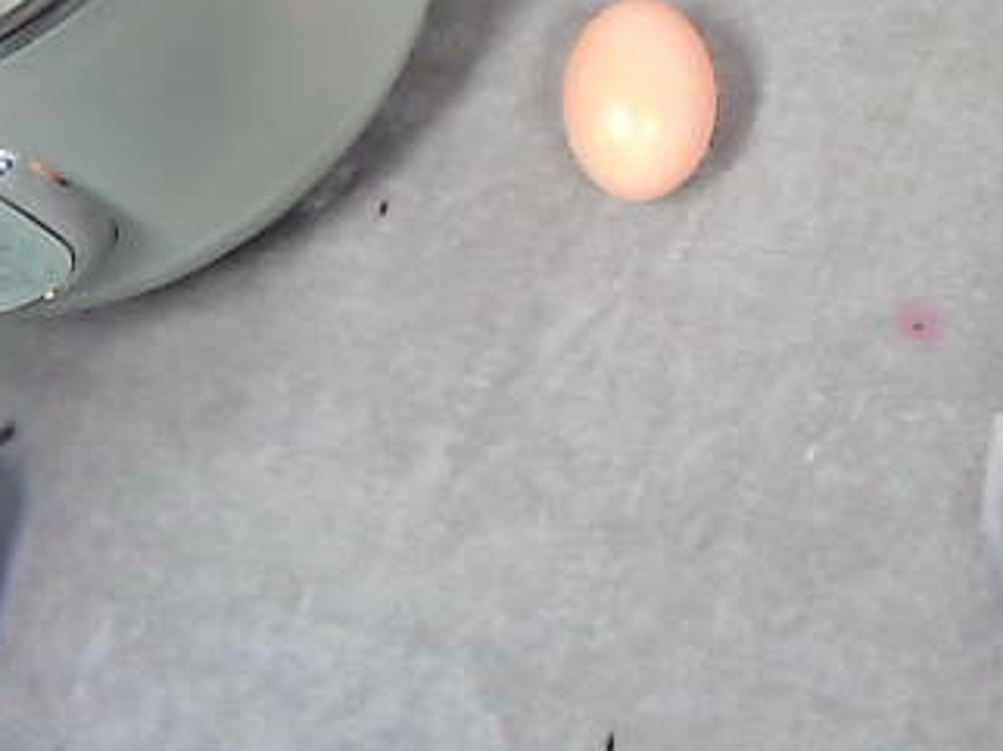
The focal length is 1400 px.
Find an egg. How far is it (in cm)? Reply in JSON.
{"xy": [643, 101], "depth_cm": 37.3}
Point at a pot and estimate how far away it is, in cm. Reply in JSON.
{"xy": [175, 38], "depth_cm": 32.4}
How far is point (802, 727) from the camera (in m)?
0.334
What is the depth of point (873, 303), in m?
0.372
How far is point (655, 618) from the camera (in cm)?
35.2
